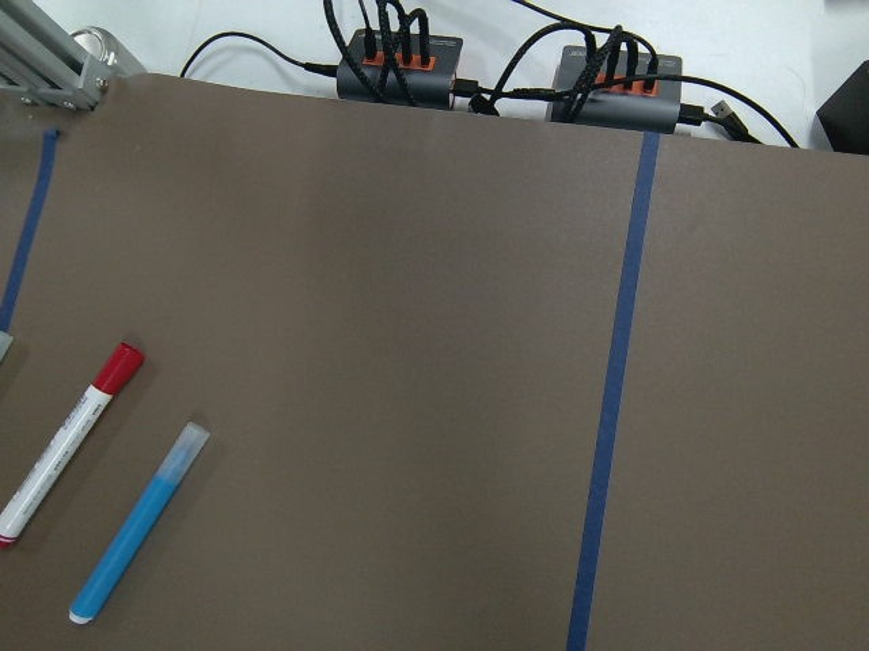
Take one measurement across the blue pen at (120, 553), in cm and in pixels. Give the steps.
Actual size ≈ 13.4 cm
Edge pixels: (76, 623), (200, 427)
Size in pixels = sqrt((200 - 76)^2 + (623 - 427)^2) = 232 px
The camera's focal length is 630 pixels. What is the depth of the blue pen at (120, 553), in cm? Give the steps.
Depth = focal length * actual size / size in pixels = 630 * 13.4 / 232 = 36.4 cm
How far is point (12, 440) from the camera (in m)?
0.407
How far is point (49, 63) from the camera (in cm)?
38.8
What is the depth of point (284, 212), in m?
0.413
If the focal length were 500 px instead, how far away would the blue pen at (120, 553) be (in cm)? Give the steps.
Depth = focal length * actual size / size in pixels = 500 * 13.4 / 232 = 28.9 cm
